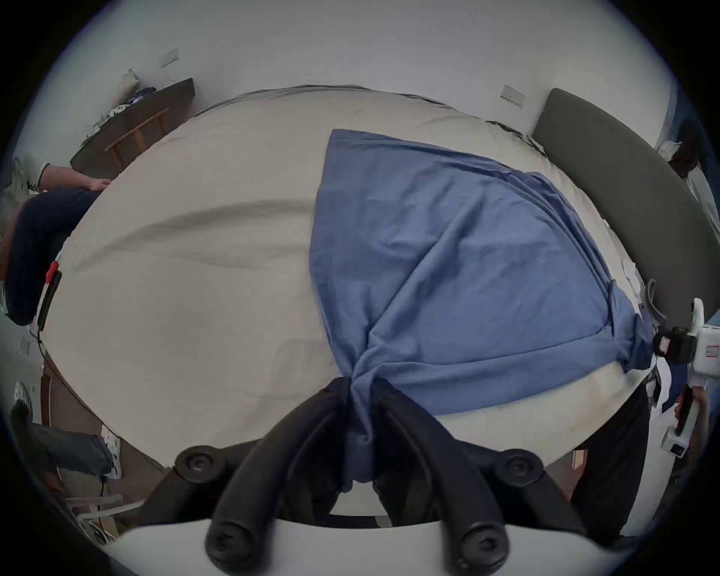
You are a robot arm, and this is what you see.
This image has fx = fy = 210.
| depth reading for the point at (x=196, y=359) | 5.4 inches. |
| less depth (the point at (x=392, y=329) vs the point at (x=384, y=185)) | The point at (x=392, y=329). |
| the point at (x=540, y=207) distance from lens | 12.2 inches. |
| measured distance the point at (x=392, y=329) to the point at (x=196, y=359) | 6.4 inches. |
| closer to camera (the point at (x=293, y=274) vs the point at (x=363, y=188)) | The point at (x=293, y=274). |
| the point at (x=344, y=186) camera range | 10.1 inches. |
